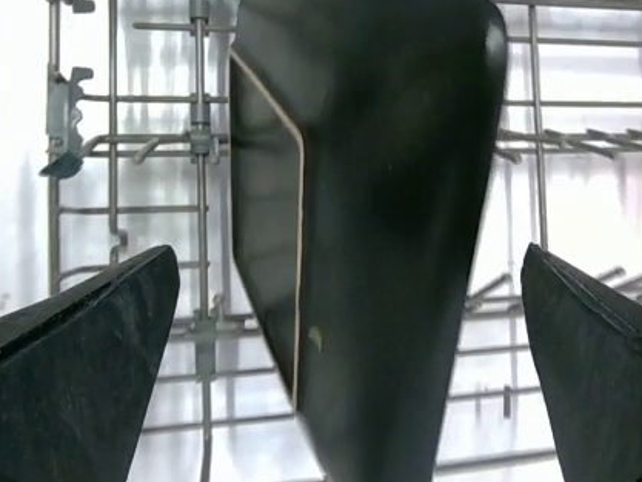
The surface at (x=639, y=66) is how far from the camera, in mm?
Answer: 391
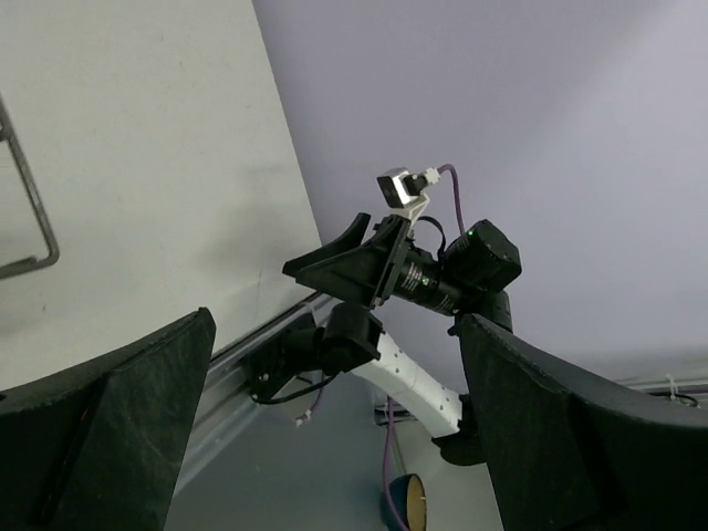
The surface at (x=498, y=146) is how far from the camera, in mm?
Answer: 757
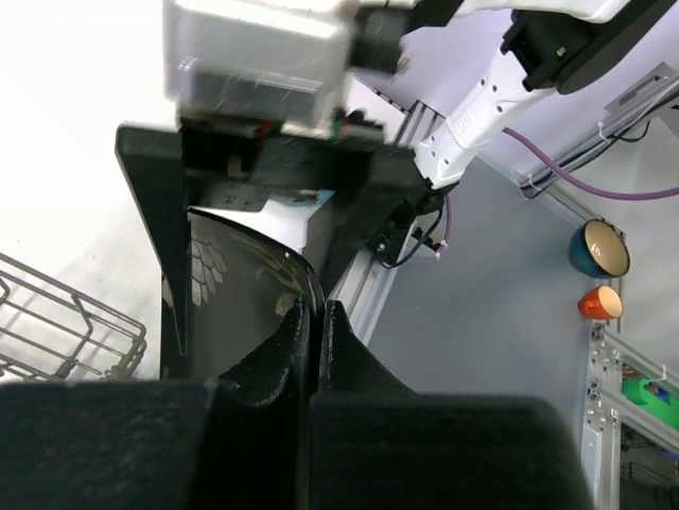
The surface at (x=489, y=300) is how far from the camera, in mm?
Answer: 722
